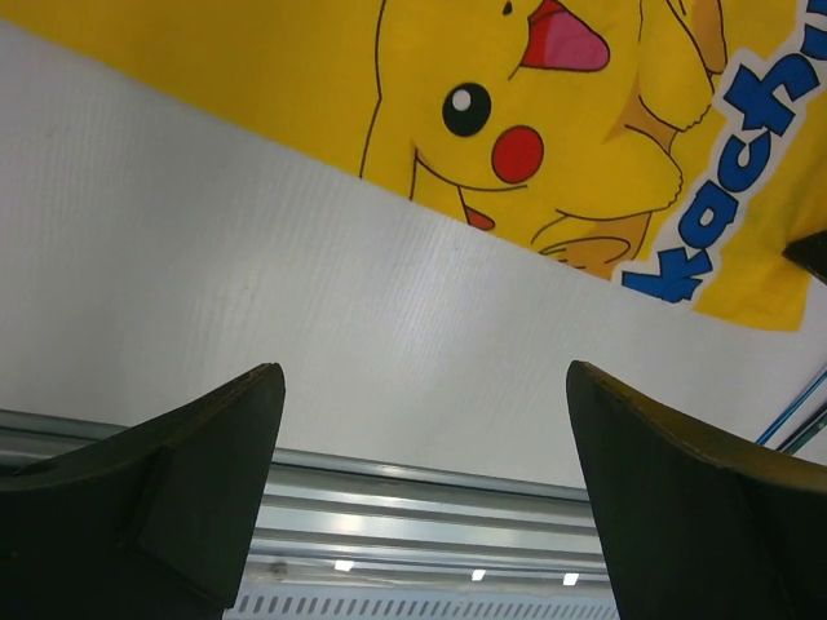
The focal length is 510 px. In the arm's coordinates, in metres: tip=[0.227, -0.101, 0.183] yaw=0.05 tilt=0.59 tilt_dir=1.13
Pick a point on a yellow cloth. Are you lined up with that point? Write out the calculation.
Yellow cloth: pixel (618, 136)
Spot straight below the gripper: (341, 250)
Offset right in the picture ≈ 0.177 m
Offset up in the picture ≈ 0.062 m
Picture right, in the arm's axes = (cos(yaw), sin(yaw)) = (cos(0.05), sin(0.05)) = (0.999, 0.050)
Picture up, in the arm's axes = (-sin(yaw), cos(yaw)) = (-0.050, 0.999)
Move = offset right × picture right + offset up × picture up = 0.177 × (0.999, 0.050) + 0.062 × (-0.050, 0.999) = (0.174, 0.071) m
New position = tip + move = (0.227, -0.101) + (0.174, 0.071) = (0.401, -0.030) m
Distance to move = √(0.174² + 0.071²) = 0.188 m
Lined up (within 0.02 m)? 0.188 ≥ 0.02, so no
